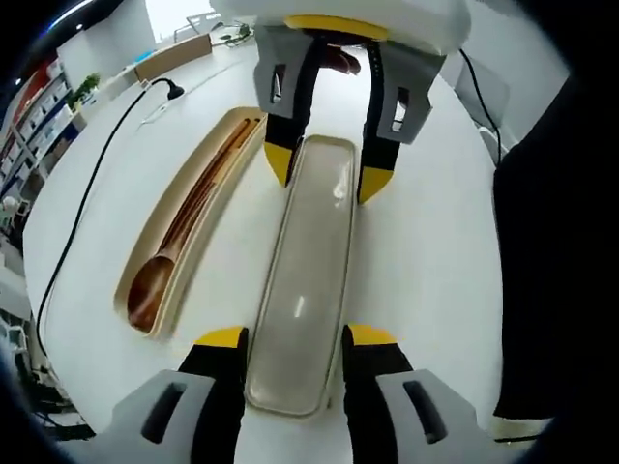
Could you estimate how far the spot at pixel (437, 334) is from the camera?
Around 11 cm.
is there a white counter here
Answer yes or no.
Yes.
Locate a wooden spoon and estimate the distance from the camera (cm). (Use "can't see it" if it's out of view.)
(160, 280), 12 cm
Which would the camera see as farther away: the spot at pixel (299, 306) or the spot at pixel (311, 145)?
The spot at pixel (311, 145).
